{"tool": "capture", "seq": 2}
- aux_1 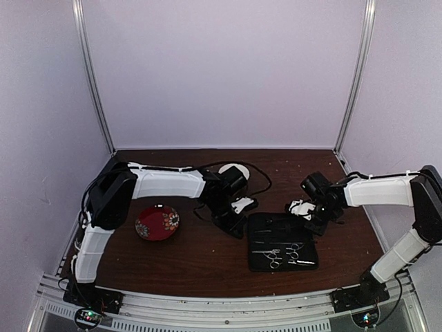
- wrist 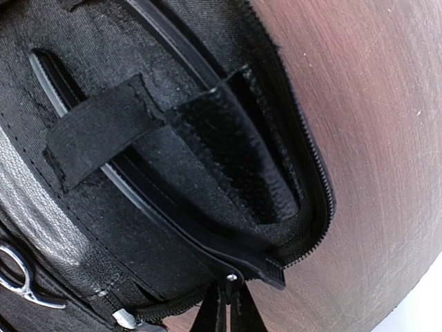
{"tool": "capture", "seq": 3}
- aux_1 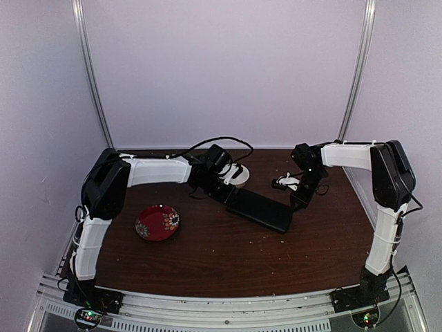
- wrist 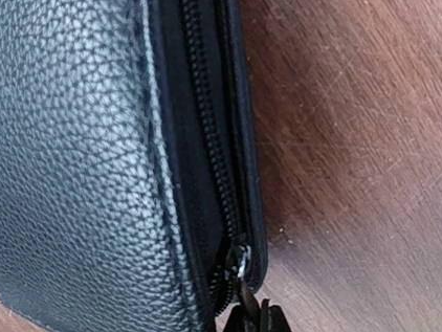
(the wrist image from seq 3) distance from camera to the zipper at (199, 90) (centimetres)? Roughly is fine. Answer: Somewhere near 7 centimeters.
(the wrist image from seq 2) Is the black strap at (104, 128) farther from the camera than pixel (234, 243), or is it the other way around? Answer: Pixel (234, 243) is further.
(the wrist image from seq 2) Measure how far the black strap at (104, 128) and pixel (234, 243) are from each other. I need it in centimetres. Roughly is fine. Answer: Roughly 7 centimeters in a straight line.
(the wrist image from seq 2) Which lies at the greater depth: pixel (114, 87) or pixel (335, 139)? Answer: It's pixel (335, 139).
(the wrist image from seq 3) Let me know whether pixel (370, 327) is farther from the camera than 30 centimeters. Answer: no
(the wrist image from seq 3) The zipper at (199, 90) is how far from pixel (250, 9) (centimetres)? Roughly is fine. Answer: Just about 3 centimeters.
